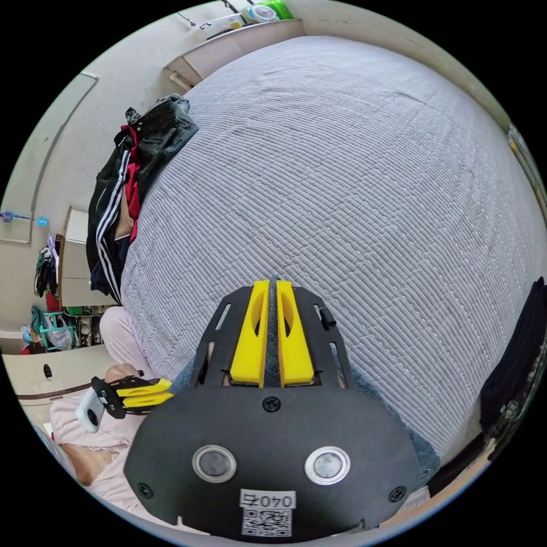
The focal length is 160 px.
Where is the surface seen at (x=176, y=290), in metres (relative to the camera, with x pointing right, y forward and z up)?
(-0.198, 0.286, -0.021)

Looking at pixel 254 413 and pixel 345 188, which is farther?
pixel 345 188

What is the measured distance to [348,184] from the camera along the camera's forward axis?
0.206 m

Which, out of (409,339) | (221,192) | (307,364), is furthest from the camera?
(221,192)

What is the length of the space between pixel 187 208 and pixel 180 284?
0.531 feet

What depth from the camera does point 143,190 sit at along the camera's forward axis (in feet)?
1.112

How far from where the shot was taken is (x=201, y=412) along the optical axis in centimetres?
4.0

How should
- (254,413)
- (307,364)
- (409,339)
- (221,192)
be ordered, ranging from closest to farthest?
(254,413)
(307,364)
(409,339)
(221,192)

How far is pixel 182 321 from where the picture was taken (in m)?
0.275

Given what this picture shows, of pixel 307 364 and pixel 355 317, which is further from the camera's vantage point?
pixel 355 317

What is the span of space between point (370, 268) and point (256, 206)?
0.658 ft

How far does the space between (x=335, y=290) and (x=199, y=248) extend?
0.807 feet

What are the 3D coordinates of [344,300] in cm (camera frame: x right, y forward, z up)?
(9.6, 20.5, -2.8)

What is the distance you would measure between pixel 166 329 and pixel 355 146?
521 mm

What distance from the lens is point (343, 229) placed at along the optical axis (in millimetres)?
209

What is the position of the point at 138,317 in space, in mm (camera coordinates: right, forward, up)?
(-369, 330, -99)

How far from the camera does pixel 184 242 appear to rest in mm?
287

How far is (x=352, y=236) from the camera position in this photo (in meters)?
0.204

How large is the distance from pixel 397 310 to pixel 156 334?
0.476 meters

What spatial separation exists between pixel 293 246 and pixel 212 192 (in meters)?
0.200

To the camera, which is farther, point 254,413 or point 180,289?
point 180,289

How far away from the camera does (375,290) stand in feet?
0.636

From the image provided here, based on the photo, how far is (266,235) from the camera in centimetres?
24.0
